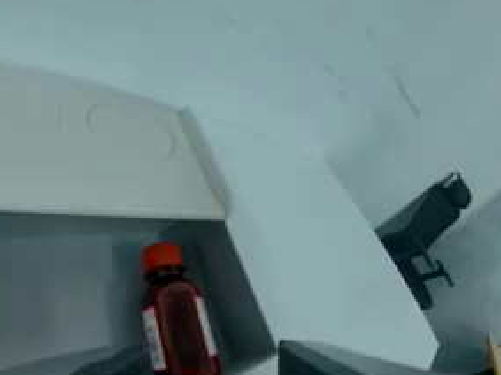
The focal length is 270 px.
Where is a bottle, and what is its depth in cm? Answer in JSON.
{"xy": [184, 358], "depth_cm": 15.0}
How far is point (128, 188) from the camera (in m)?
0.157
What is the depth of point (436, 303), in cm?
183.9
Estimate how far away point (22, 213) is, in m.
0.115
